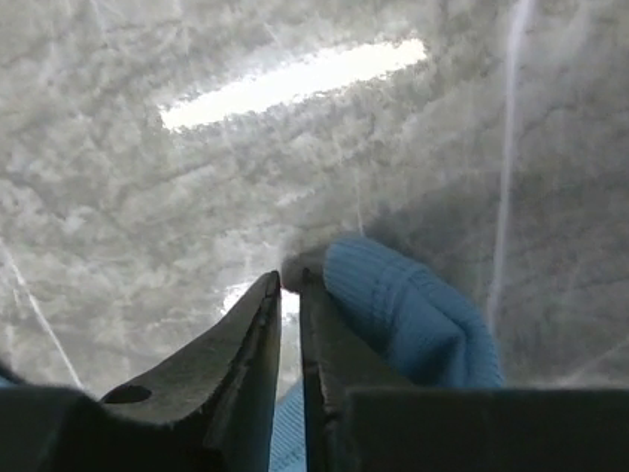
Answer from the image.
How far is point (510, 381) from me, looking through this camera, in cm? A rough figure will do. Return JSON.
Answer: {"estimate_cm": 14}
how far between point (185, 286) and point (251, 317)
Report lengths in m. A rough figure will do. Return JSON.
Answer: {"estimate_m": 0.05}
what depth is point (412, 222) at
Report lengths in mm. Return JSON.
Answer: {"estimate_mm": 135}
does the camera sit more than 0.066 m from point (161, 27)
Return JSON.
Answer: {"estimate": true}
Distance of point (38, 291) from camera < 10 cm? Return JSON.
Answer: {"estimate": false}
